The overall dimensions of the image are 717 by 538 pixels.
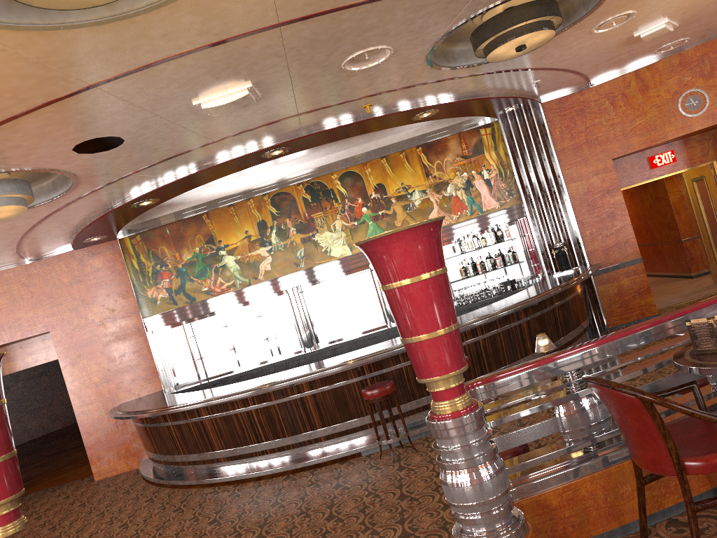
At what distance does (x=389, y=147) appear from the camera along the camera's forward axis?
31.5 ft

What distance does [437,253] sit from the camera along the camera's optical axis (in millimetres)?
2443

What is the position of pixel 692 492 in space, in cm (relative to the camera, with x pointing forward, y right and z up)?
(291, 157, -101)

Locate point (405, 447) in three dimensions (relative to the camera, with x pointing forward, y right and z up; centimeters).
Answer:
(656, 50, -180)

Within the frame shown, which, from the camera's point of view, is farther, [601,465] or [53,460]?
[53,460]

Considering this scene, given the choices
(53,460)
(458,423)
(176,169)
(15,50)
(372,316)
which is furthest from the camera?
(53,460)

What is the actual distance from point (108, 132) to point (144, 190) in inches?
91.7

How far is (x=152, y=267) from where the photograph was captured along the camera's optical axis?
991cm

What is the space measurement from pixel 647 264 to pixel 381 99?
368 inches

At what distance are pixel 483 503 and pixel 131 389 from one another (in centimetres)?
843

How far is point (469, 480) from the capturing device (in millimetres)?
2414

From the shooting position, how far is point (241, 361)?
33.1 feet

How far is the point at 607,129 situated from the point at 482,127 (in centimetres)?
182

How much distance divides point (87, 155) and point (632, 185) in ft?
25.8

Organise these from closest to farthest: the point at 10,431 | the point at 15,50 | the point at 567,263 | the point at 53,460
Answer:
the point at 10,431 < the point at 15,50 < the point at 567,263 < the point at 53,460

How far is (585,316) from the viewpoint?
28.3 ft

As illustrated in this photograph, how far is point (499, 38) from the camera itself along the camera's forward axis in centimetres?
536

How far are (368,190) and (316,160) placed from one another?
0.94 metres

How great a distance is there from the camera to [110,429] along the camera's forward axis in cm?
970

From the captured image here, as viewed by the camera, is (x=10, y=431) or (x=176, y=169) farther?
(x=176, y=169)

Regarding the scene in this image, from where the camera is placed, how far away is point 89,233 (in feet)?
28.6

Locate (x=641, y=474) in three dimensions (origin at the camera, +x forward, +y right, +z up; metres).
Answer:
(2.71, 1.24, -0.86)
